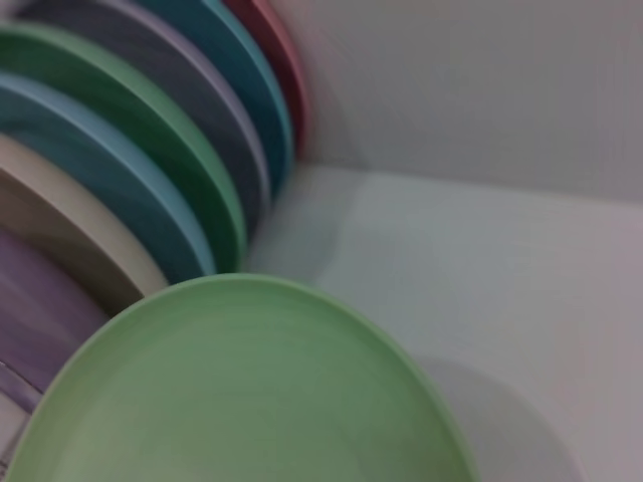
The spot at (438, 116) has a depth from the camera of 395 millimeters.
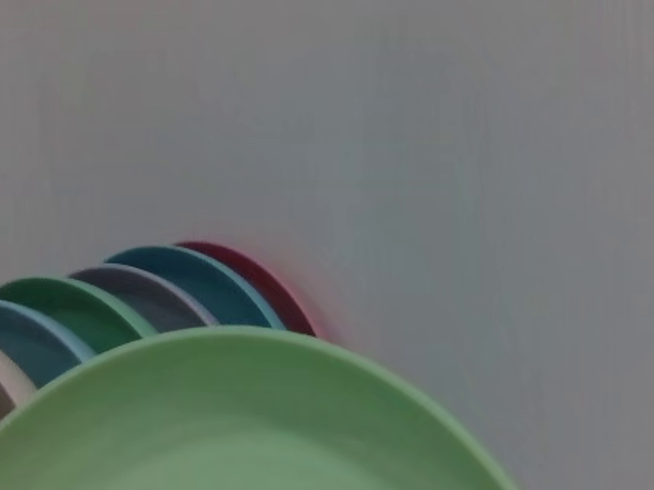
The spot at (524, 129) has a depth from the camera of 430 millimeters.
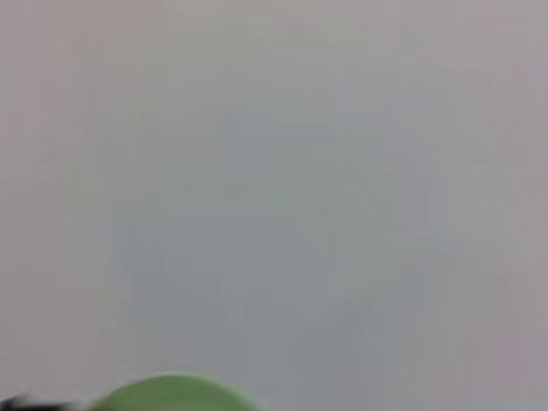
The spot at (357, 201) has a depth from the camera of 297 millimeters.
